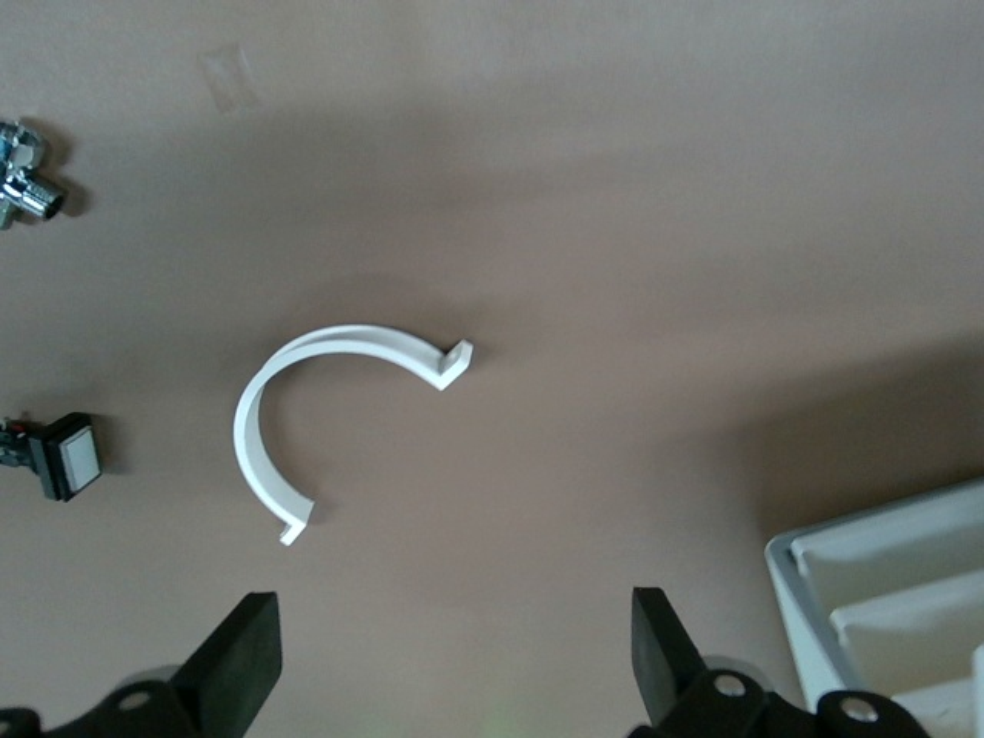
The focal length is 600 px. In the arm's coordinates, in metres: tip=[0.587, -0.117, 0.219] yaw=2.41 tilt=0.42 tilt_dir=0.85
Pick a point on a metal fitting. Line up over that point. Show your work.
Metal fitting: at (25, 171)
Spot straight below the gripper: (476, 300)
Offset right in the picture ≈ -0.235 m
Offset up in the picture ≈ 0.081 m
Picture right, in the arm's axes = (cos(yaw), sin(yaw)) = (cos(2.41), sin(2.41)) = (-0.744, 0.668)
Picture up, in the arm's axes = (-sin(yaw), cos(yaw)) = (-0.668, -0.744)
Move = offset right * picture right + offset up * picture up = -0.235 * (-0.744, 0.668) + 0.081 * (-0.668, -0.744) = (0.121, -0.217) m
Goal = tip + move = (0.587, -0.117) + (0.121, -0.217) = (0.708, -0.334) m
Distance to move = sqrt(0.121^2 + (-0.217)^2) = 0.248 m
Lined up before the move (within 0.02 m)? 0.248 >= 0.02, so no
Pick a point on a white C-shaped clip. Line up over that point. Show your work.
White C-shaped clip: at (251, 429)
Spot straight below the gripper: (476, 300)
Offset right in the picture ≈ -0.150 m
Offset up in the picture ≈ -0.084 m
Picture right, in the arm's axes = (cos(yaw), sin(yaw)) = (cos(2.41), sin(2.41)) = (-0.744, 0.668)
Picture up, in the arm's axes = (-sin(yaw), cos(yaw)) = (-0.668, -0.744)
Move = offset right * picture right + offset up * picture up = -0.150 * (-0.744, 0.668) + (-0.084) * (-0.668, -0.744) = (0.168, -0.038) m
Goal = tip + move = (0.587, -0.117) + (0.168, -0.038) = (0.755, -0.155) m
Distance to move = sqrt(0.168^2 + (-0.038)^2) = 0.172 m
Lined up before the move (within 0.02 m)? 0.172 >= 0.02, so no
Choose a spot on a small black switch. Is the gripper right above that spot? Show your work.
Small black switch: at (54, 455)
Spot straight below the gripper: (476, 300)
Offset right in the picture ≈ -0.268 m
Offset up in the picture ≈ -0.088 m
Picture right, in the arm's axes = (cos(yaw), sin(yaw)) = (cos(2.41), sin(2.41)) = (-0.744, 0.668)
Picture up, in the arm's axes = (-sin(yaw), cos(yaw)) = (-0.668, -0.744)
Move = offset right * picture right + offset up * picture up = -0.268 * (-0.744, 0.668) + (-0.088) * (-0.668, -0.744) = (0.258, -0.114) m
Goal = tip + move = (0.587, -0.117) + (0.258, -0.114) = (0.845, -0.231) m
Distance to move = sqrt(0.258^2 + (-0.114)^2) = 0.282 m
Lined up (within 0.02 m)? 0.282 >= 0.02, so no
